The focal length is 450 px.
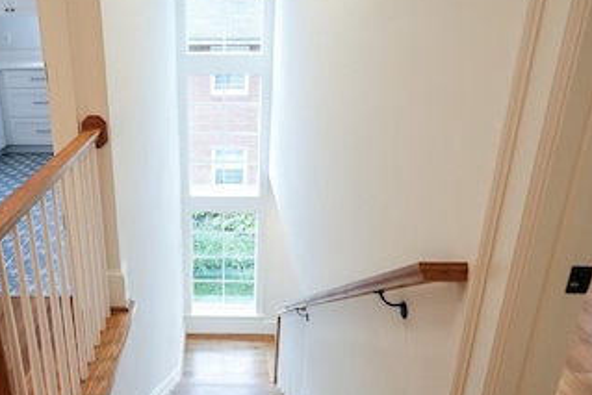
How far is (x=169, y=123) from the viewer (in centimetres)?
357

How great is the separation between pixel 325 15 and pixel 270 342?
4.15 meters

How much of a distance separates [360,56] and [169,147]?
209 cm

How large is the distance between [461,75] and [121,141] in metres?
1.35

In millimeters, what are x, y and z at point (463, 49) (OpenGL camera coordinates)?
(363, 345, -1122)

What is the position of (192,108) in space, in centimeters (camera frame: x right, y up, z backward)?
(-120, 100, -488)

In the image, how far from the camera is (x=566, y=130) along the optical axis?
33.4 inches

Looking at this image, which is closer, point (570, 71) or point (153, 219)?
point (570, 71)

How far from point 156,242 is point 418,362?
1885 mm

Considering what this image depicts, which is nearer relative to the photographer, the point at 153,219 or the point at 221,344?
the point at 153,219

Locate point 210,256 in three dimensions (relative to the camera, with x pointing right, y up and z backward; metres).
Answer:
(-1.12, -0.73, -5.59)

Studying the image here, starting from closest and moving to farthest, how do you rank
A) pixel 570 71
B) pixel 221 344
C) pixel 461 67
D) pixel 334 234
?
pixel 570 71, pixel 461 67, pixel 334 234, pixel 221 344

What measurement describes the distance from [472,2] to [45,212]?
1.18 meters

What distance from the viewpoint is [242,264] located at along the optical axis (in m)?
5.65

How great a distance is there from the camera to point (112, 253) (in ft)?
6.22

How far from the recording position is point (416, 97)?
137 centimetres

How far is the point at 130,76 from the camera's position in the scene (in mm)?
2052

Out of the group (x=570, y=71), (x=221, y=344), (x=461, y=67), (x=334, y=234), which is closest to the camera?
(x=570, y=71)

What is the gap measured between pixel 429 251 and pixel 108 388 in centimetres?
121

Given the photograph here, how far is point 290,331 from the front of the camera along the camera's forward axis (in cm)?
387

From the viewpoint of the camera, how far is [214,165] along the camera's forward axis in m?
5.20

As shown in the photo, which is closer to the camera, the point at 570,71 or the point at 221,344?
the point at 570,71

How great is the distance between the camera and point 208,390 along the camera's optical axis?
147 inches
